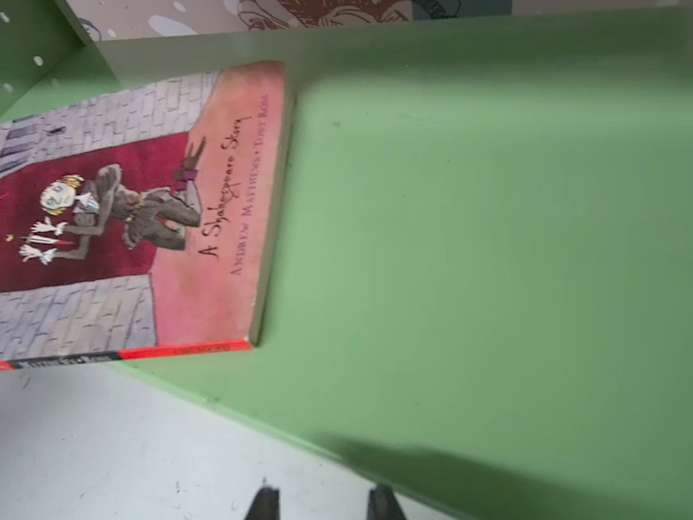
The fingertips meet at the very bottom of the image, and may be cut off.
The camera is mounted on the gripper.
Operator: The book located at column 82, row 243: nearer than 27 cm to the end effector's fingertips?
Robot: Yes
